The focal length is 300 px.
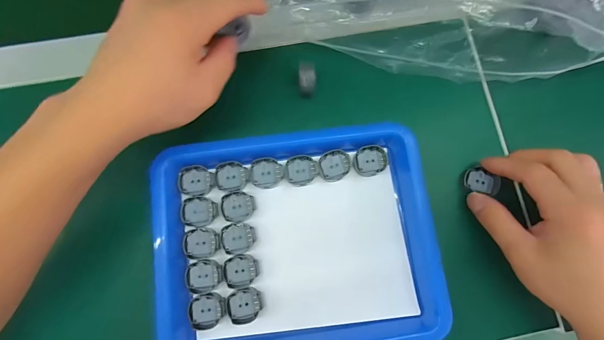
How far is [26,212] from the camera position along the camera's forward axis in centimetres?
17.6

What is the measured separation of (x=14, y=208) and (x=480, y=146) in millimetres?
371

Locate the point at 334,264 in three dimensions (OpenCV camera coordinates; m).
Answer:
(0.027, 0.080, 0.252)

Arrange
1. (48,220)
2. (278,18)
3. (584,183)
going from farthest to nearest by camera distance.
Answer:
(278,18) → (584,183) → (48,220)

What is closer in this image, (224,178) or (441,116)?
(224,178)

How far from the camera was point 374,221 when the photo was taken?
0.258m

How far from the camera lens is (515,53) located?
29.3 centimetres

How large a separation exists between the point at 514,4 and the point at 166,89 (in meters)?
0.315

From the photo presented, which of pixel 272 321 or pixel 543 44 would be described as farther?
pixel 543 44

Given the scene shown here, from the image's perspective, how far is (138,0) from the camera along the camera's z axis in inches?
6.65

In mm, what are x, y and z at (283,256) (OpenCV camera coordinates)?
(-15, 73, 251)

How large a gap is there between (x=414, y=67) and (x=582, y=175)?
0.155 metres

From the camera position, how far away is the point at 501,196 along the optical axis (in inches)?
11.07

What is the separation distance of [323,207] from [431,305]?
4.49 inches

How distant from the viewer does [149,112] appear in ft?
0.596

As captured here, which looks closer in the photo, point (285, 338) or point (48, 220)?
point (48, 220)

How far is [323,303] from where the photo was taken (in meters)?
0.244

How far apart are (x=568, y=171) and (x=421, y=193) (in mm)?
103

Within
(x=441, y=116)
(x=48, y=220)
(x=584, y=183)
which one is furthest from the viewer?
(x=441, y=116)

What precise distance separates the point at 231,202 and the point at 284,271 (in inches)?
2.83

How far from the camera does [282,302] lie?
0.795 ft

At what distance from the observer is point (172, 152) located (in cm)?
24.3

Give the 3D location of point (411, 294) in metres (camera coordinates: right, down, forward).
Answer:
(0.090, 0.102, 0.245)
